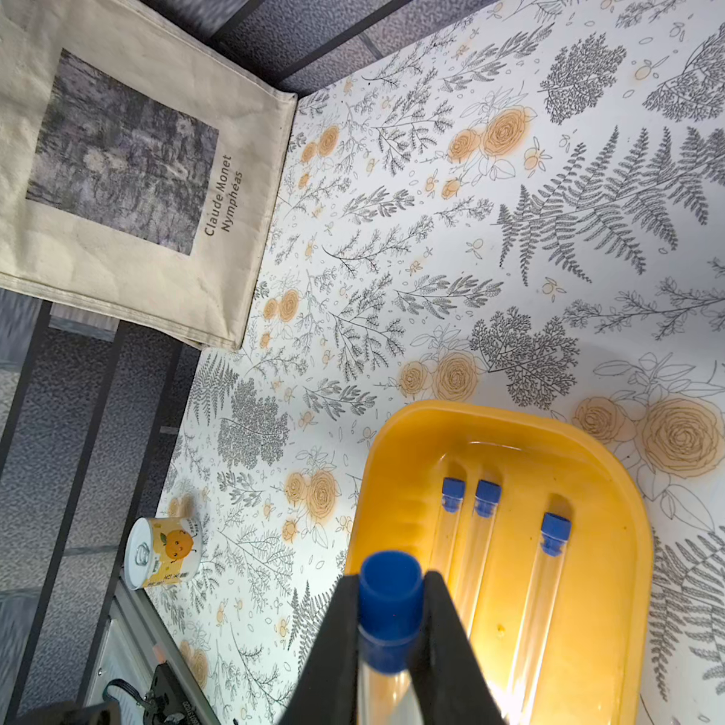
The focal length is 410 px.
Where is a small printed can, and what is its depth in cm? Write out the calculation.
Pixel: (163, 550)
Endpoints: (125, 553), (199, 553)
Size in the image = 199 - 125 = 74 px
Real size ≈ 8.7 cm
Depth = focal length × real size / size in the image = 410 × 8.7 / 74 = 48.2 cm
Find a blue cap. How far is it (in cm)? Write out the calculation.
Pixel: (388, 575)
Endpoints: (358, 612), (422, 612)
Size in the image = 422 - 358 = 64 px
Real size ≈ 1.3 cm
Depth = focal length × real size / size in the image = 410 × 1.3 / 64 = 8.3 cm
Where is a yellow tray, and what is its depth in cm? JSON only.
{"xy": [557, 474], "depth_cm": 24.9}
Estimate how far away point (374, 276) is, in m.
0.41
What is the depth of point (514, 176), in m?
0.32
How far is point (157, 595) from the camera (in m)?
0.56
